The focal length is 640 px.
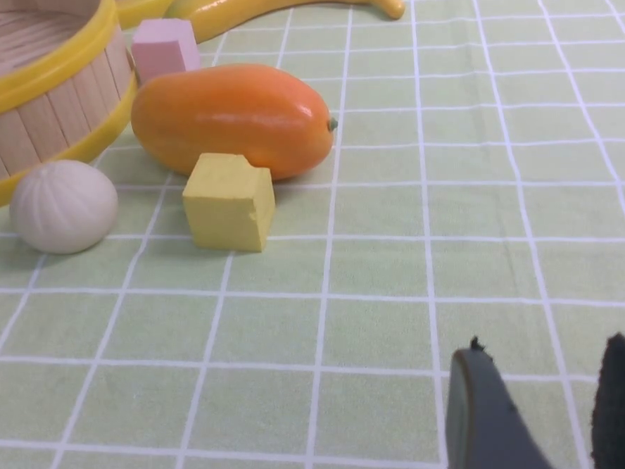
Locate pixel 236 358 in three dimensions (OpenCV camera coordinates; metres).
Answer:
(-0.033, 0.054, 0.276)

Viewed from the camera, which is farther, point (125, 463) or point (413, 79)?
point (413, 79)

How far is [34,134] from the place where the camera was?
0.35 m

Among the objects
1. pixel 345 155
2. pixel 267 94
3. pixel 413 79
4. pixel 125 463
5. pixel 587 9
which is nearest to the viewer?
pixel 125 463

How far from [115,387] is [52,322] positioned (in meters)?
0.05

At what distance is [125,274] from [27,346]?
5.6 centimetres

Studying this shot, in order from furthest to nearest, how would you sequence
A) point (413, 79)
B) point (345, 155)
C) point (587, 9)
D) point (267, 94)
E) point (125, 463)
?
point (587, 9) → point (413, 79) → point (345, 155) → point (267, 94) → point (125, 463)

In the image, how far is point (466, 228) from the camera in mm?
324

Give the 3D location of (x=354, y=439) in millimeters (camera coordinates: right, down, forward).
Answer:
(16, 78, 245)

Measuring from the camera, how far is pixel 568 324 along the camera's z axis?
27.7cm

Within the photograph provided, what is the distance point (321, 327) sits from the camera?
0.934ft

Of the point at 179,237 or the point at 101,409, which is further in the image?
the point at 179,237

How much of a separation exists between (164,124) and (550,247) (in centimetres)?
20.5

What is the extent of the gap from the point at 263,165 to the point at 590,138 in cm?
18.7

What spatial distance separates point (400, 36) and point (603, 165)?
187 millimetres

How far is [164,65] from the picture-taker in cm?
41.8

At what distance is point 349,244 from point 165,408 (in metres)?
0.12

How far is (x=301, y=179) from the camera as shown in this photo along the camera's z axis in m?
0.36

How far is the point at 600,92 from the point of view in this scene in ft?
1.31

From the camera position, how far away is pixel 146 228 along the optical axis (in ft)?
1.12

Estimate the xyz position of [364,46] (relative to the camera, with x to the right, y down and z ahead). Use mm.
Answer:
(38, -137, 468)

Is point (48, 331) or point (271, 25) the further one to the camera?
point (271, 25)

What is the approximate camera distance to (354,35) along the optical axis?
480mm
